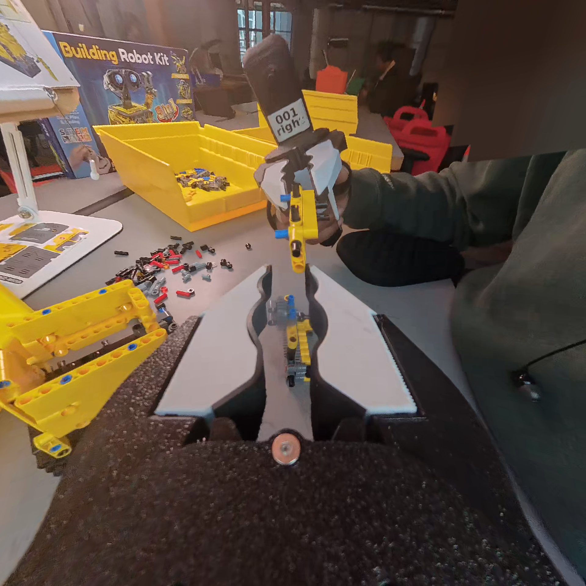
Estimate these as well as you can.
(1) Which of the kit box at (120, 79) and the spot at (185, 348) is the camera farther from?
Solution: kit box at (120, 79)
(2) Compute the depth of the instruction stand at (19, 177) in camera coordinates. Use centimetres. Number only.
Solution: 32.3
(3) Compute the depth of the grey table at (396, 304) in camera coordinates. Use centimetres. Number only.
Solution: 30.6
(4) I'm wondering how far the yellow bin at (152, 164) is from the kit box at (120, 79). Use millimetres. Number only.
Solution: 326
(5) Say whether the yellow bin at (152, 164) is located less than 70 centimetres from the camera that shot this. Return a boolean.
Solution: True
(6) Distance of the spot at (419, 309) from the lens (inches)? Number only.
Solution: 11.8
